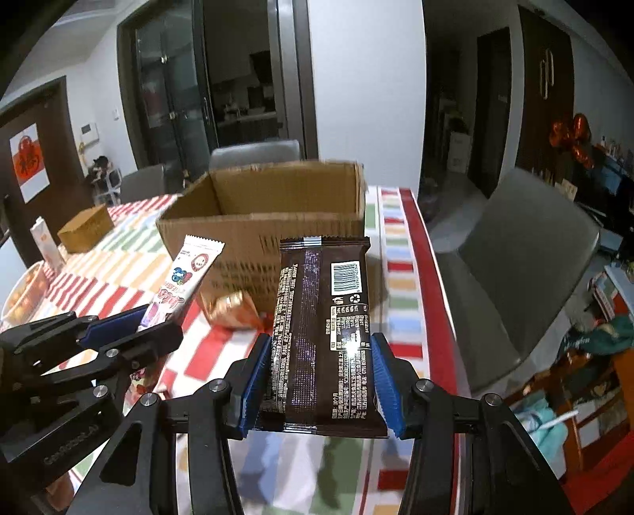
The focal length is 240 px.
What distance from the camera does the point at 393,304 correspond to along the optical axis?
0.314 m

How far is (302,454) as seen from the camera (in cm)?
18.3

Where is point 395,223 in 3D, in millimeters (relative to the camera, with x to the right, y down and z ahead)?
(150, -99, 467)

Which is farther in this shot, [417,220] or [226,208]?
[417,220]

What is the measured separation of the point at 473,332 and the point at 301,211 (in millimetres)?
523

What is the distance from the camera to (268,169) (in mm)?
319

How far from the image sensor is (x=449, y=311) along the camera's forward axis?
29.4 centimetres

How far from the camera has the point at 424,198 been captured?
170.4 centimetres

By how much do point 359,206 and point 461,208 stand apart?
2351 mm

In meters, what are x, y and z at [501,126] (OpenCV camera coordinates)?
(1.957, -1.586, 1.736)

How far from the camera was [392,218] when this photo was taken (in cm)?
48.5

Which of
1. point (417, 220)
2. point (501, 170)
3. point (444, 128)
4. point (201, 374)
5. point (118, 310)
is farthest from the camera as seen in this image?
point (444, 128)

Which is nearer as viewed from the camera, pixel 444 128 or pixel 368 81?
pixel 368 81

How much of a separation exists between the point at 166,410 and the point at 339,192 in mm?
322

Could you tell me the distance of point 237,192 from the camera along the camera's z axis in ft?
1.142

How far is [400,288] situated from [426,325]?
2.75 inches

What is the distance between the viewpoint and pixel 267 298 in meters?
0.288

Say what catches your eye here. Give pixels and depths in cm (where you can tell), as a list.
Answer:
- dark brown snack bar [323,317]: 12.2 cm
- gold-wrapped snack [232,311]: 26.0 cm
- bowl [23,293]
- small brown box [85,227]
